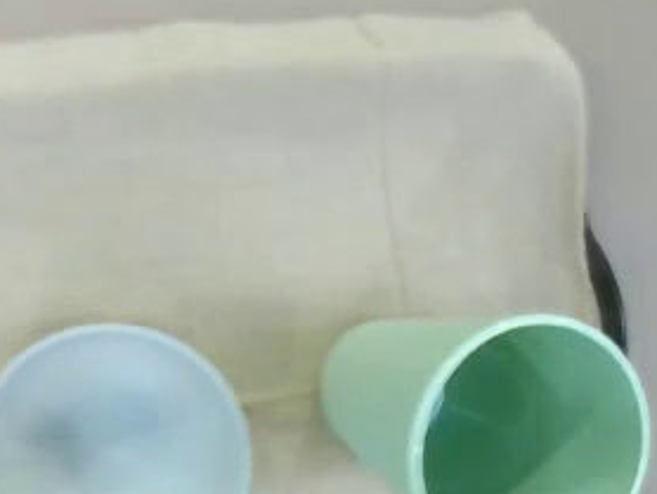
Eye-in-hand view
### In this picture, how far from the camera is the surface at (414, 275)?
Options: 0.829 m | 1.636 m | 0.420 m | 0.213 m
0.420 m

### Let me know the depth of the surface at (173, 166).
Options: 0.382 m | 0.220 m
0.382 m

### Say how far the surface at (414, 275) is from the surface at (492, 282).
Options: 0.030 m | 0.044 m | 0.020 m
0.044 m

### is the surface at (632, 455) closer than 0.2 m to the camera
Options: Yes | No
No

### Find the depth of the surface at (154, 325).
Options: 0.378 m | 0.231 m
0.378 m

